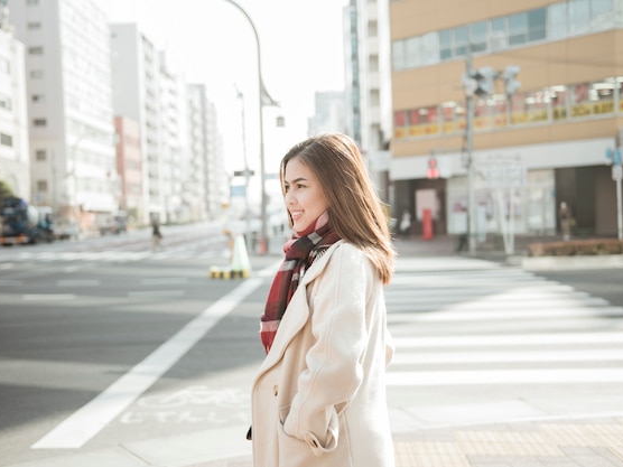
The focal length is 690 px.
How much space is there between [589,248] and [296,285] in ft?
56.6

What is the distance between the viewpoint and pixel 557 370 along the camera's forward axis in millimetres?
7015

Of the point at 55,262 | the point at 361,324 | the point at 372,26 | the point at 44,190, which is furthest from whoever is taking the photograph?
the point at 44,190

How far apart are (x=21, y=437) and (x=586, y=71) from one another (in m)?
31.2

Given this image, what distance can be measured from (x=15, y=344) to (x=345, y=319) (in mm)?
8448

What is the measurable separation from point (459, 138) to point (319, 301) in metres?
34.5

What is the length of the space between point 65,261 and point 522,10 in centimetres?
2422

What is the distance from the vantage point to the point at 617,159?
22840mm

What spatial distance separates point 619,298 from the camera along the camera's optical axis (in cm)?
1154

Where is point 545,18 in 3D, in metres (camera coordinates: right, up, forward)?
(11.13, 10.25, 32.71)

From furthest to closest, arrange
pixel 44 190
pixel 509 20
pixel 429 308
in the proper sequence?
pixel 44 190 > pixel 509 20 > pixel 429 308

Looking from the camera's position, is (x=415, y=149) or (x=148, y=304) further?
(x=415, y=149)

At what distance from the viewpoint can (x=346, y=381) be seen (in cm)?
208

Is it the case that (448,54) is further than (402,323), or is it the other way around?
(448,54)

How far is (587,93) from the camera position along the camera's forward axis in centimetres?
3136

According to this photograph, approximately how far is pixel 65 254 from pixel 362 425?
33.6 metres

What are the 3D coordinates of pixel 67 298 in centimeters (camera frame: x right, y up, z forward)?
(-522, -139, 1477)

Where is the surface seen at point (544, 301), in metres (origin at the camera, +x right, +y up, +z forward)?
(3.99, -1.17, 11.78)

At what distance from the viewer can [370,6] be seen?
55.6 metres

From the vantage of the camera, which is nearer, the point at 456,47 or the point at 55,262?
the point at 55,262

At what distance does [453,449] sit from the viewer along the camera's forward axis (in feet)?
14.5

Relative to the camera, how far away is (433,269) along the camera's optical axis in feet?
62.9

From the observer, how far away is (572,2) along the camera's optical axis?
31.6m
